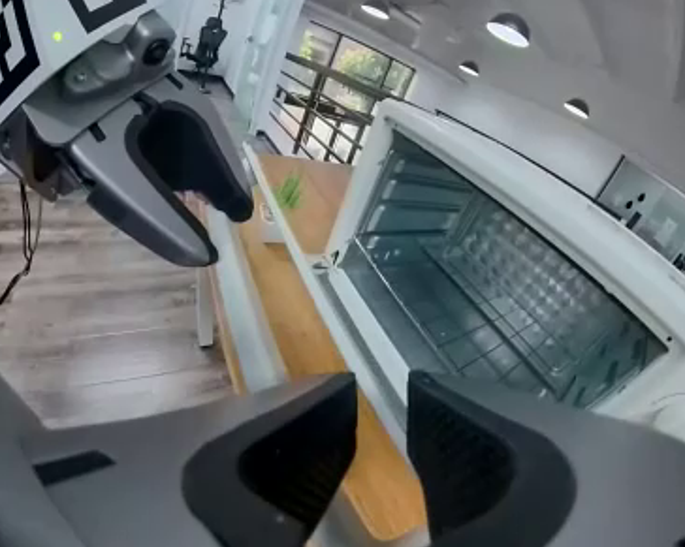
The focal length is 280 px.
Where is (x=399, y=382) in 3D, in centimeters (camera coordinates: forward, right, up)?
(30.8, 6.1, -12.3)

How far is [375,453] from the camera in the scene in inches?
10.47

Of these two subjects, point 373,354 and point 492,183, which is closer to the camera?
point 492,183

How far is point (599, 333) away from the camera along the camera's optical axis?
0.30 meters

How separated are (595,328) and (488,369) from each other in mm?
167

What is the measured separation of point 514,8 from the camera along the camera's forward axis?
8.389 ft

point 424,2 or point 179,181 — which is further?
point 424,2

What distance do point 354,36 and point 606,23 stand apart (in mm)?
4323

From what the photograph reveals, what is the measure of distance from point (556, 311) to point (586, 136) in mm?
5724

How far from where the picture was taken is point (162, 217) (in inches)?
5.48

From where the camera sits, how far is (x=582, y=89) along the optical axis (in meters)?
3.19

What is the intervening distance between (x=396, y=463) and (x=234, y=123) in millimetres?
3635

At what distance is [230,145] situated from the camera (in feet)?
0.62

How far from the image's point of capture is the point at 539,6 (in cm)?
226.3

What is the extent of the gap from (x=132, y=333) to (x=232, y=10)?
15.048 ft

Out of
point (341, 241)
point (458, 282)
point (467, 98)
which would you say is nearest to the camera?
point (341, 241)

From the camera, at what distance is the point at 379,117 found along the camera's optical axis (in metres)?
0.29

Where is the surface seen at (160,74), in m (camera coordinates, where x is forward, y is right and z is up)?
(0.137, -0.116, 0.116)

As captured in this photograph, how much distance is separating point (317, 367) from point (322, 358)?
0.01 meters

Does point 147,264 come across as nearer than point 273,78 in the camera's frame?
Yes

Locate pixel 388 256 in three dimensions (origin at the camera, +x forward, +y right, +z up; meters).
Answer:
(0.454, 0.074, 0.027)

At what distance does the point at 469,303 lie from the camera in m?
0.45

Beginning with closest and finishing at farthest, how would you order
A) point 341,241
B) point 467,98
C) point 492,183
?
point 492,183, point 341,241, point 467,98
